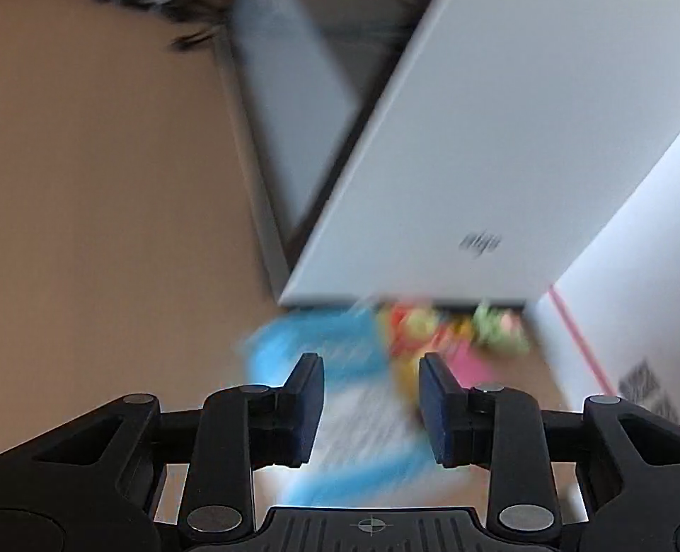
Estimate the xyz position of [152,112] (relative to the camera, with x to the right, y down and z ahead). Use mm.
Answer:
(-165, -139, 427)

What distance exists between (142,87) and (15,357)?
0.30 meters

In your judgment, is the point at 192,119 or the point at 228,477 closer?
the point at 228,477

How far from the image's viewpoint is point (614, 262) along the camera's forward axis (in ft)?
1.10

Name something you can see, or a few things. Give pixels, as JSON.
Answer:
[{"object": "blue packet", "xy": [347, 428]}]

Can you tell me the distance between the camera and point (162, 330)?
0.974 ft

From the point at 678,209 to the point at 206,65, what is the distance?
0.46 m

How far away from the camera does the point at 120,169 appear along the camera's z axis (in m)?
0.37

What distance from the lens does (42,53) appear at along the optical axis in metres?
0.42

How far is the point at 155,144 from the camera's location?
1.316 feet

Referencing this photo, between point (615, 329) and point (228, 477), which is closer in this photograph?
point (228, 477)

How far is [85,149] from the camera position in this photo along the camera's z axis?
36.6 cm

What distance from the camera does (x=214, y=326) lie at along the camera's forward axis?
314 mm

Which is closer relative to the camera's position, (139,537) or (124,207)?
(139,537)

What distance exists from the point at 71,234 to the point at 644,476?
335 mm

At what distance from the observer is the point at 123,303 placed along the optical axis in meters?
0.30

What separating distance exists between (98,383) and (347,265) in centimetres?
15.4

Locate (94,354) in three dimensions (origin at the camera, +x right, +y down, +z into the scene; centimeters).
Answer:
(-13.5, 4.5, 26.9)
